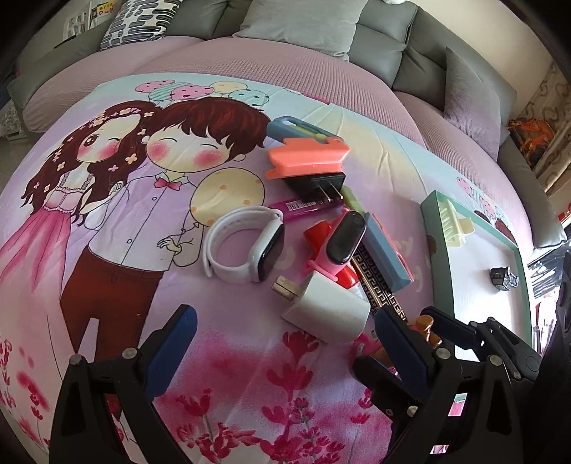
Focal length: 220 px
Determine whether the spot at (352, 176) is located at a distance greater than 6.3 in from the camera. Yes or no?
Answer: yes
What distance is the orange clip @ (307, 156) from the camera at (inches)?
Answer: The depth is 5.7 in.
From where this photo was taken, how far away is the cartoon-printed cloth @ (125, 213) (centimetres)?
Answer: Maybe 14.6 cm.
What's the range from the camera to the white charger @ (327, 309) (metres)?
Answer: It's 0.114 m away.
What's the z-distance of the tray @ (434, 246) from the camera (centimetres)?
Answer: 19.6 cm from the camera.
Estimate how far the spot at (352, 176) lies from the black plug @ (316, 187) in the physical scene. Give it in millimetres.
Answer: 76 mm
